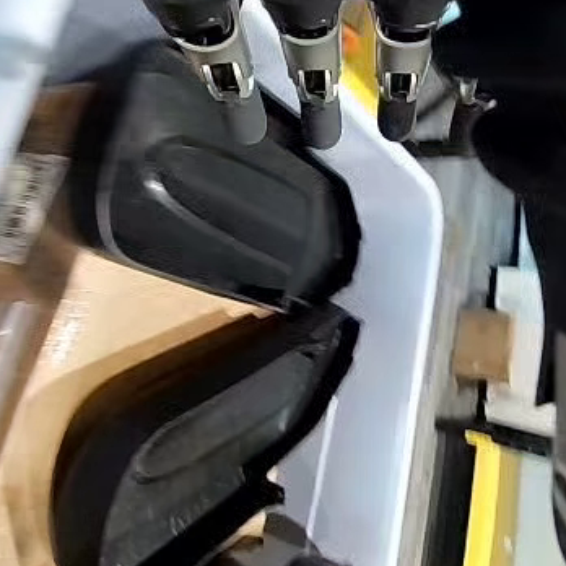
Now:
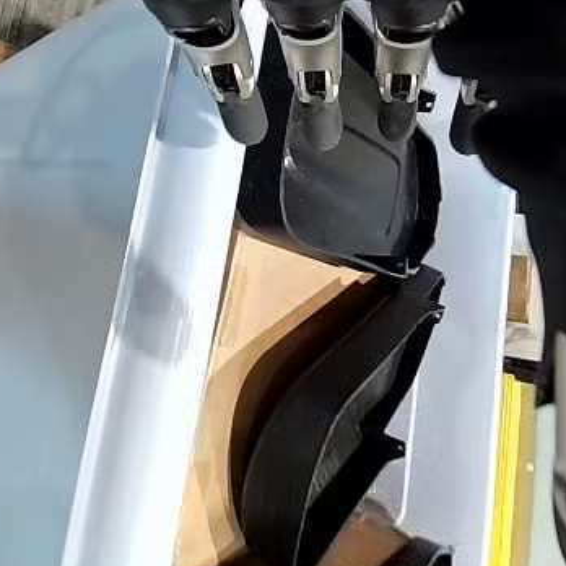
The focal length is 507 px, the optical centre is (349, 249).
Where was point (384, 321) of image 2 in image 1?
[251, 354]
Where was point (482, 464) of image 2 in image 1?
[387, 519]
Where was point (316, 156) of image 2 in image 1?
[192, 183]
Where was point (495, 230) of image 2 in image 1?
[418, 273]
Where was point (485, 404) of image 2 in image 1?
[396, 454]
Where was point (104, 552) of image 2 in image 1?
out of view
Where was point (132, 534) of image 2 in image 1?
out of view
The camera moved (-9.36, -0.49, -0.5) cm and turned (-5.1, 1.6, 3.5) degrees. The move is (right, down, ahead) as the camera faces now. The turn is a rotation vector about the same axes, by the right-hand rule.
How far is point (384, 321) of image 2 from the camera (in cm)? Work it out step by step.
Match in image 1: (251, 354)
Lens distortion: small
Without the rotation = (251, 354) rotated by (5.1, -1.6, -3.5) degrees = (243, 314)
Disparity in x = 243 - 384 = -141 px
Pixels from centre = 243 - 349 = -106 px
Depth = (focal length * move right - pixels from centre * move ahead) / disparity = (507 * (-9.36) - (-106) * (-0.5)) / (-141) = (-4745.52 - 53) / (-141) = -4798.52 / (-141) = 34.0 cm
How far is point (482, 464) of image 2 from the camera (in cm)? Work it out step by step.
Match in image 1: (387, 519)
Lens distortion: small
Without the rotation = (387, 519) rotated by (5.1, -1.6, -3.5) degrees = (386, 461)
Disparity in x = 386 - 482 = -96 px
Pixels from centre = 386 - 349 = 37 px
Depth = (focal length * move right - pixels from centre * move ahead) / disparity = (507 * (-9.36) - 37 * (-0.5)) / (-96) = (-4745.52 - (-18.5)) / (-96) = -4727.02 / (-96) = 49.2 cm
